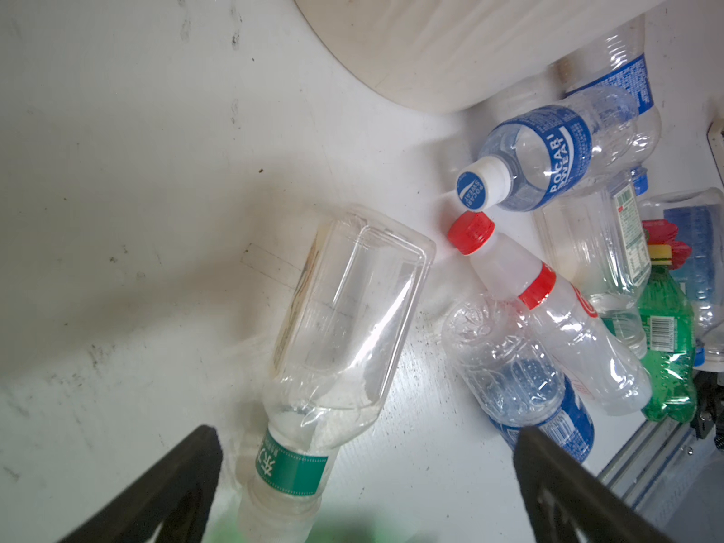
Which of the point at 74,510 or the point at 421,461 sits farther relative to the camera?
the point at 421,461

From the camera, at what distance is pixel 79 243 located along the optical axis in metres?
0.14

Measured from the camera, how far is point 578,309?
0.22m

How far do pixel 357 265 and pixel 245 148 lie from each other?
0.09 metres

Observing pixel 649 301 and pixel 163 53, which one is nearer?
pixel 163 53

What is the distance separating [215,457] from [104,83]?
0.548 feet

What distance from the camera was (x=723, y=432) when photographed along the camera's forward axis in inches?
17.11

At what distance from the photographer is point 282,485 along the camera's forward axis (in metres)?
0.15

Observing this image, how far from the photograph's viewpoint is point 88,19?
0.14 m

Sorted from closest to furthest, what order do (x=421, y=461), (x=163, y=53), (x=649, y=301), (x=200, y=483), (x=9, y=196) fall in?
(x=200, y=483), (x=9, y=196), (x=163, y=53), (x=421, y=461), (x=649, y=301)

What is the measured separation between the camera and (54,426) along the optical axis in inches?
5.56

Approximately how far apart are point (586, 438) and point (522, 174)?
17.3 centimetres

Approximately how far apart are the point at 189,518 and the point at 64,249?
0.425 feet

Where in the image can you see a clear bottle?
(344, 319)

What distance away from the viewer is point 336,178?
19.3 centimetres

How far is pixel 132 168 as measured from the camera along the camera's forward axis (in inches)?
5.97

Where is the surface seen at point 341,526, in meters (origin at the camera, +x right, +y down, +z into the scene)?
(-0.013, 0.155, 0.198)

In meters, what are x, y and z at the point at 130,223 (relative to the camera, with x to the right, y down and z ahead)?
(-0.114, -0.022, 0.152)
